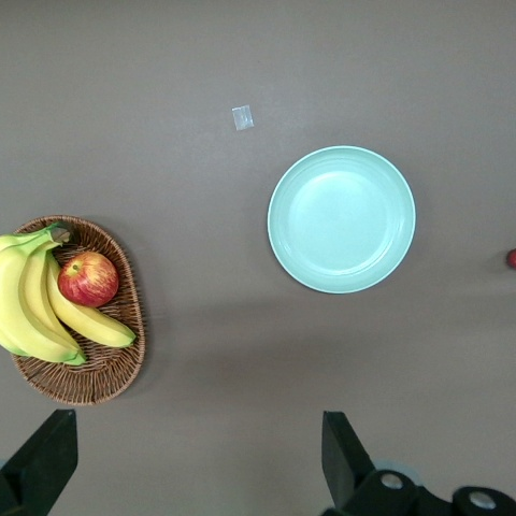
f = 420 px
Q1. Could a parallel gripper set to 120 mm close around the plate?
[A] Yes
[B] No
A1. B

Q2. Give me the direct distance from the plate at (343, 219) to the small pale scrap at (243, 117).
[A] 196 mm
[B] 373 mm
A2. A

